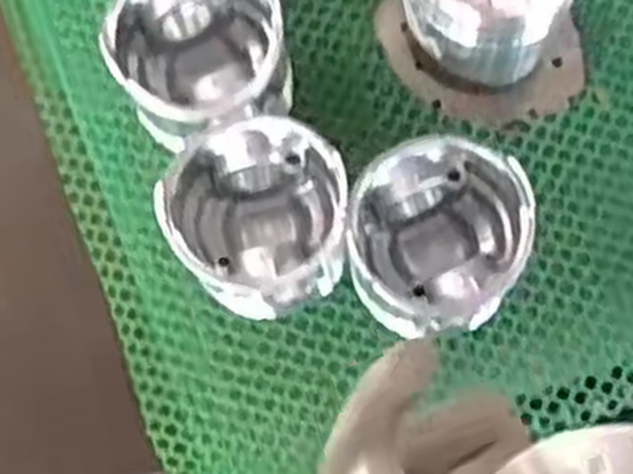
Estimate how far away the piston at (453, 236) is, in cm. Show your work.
Opposite edges: (440, 134), (440, 336)
True span ≈ 10.6 cm
Span in the image = 336 − 134 = 202 px
Focal length ≈ 1070 px
Depth = focal length × true span ÷ span in the image = 1070 × 10.6 ÷ 202 = 56.1 cm
